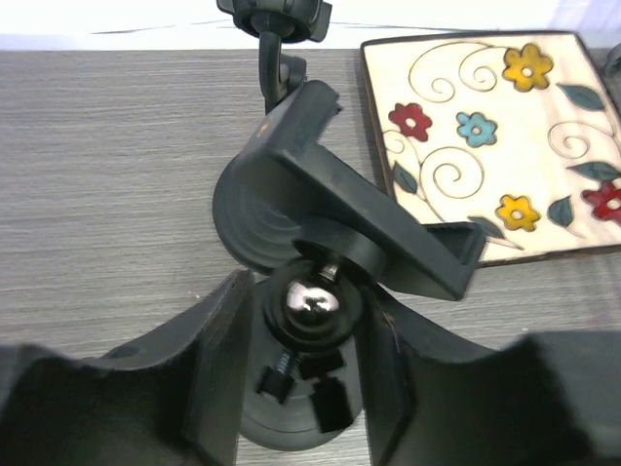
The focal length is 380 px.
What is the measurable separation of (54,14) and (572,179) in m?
0.49

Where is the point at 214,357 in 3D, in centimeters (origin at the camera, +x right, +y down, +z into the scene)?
(-2.2, 2.8, 8.7)

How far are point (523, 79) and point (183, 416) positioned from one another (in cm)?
38.7

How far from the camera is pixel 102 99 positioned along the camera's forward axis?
325 mm

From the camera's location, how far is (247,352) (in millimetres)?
133

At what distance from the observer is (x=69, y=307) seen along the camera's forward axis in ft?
0.88

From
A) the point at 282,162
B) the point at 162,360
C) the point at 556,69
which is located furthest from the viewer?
the point at 556,69

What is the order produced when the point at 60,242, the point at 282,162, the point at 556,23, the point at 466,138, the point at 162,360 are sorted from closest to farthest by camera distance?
the point at 162,360 → the point at 282,162 → the point at 60,242 → the point at 466,138 → the point at 556,23

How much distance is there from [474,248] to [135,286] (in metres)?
0.24

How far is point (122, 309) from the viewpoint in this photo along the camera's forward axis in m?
0.27

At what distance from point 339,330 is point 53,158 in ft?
0.98

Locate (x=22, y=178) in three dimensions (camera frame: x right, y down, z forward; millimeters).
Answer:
(-226, -42, 297)

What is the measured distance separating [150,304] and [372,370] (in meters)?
0.21

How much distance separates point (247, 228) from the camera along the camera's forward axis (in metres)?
0.27

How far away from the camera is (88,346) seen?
0.26m

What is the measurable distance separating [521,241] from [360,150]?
14.3cm

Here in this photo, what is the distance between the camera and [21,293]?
0.27m

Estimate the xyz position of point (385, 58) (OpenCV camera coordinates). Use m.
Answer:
(0.066, -0.153, 0.334)

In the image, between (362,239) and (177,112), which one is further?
(177,112)

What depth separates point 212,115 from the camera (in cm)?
32.5

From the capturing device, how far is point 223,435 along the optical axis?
0.10 meters

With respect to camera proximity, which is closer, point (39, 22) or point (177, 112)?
point (177, 112)
